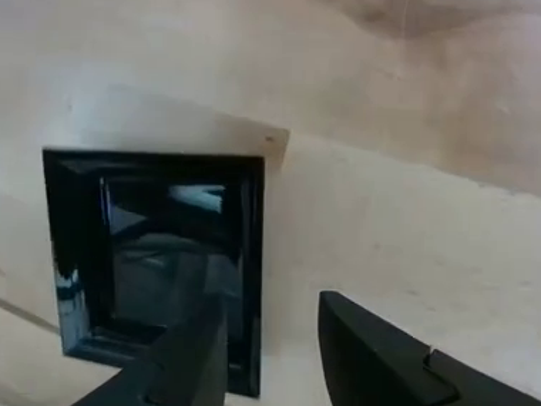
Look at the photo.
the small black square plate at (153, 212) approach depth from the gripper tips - 0.025m.
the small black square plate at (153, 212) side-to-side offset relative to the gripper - Left by 0.034m.
